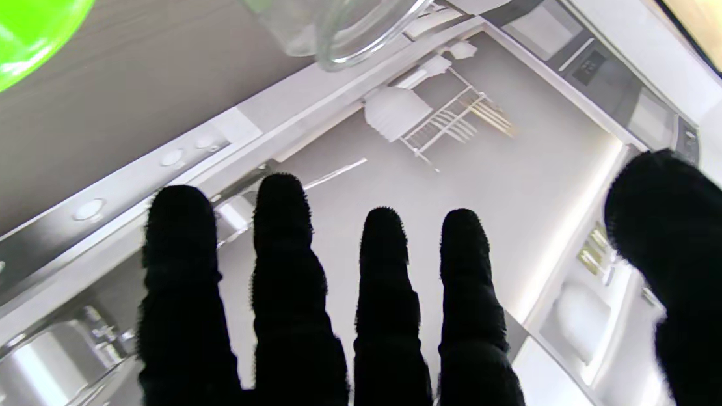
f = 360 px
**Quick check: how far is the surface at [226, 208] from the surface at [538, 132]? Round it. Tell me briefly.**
Approximately 54cm.

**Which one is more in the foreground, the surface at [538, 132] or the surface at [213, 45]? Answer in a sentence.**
The surface at [213, 45] is nearer the lens.

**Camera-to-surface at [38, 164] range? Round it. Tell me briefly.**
Somewhere near 31cm.

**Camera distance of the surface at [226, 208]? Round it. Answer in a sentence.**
The depth is 44cm.

